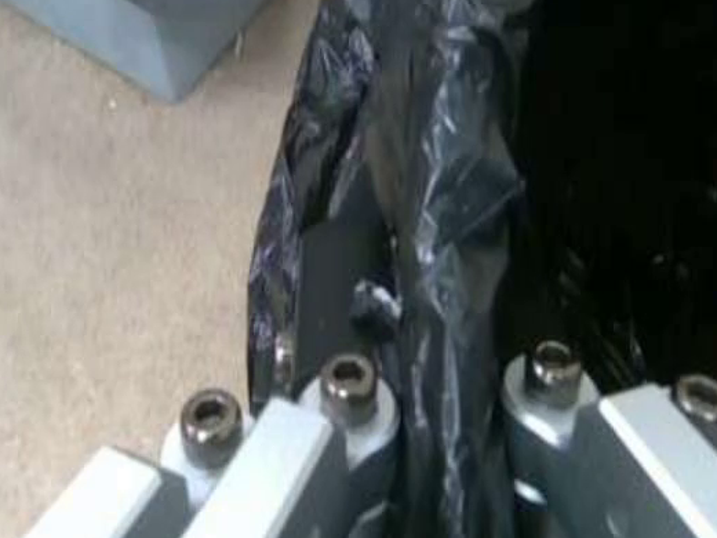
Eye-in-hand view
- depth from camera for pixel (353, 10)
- ~17.6 centimetres
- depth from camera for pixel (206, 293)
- ~53.7 centimetres
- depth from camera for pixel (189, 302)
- ~53.4 centimetres
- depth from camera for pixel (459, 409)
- ~9.5 centimetres
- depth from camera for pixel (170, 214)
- ~57.4 centimetres
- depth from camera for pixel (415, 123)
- ~10.8 centimetres
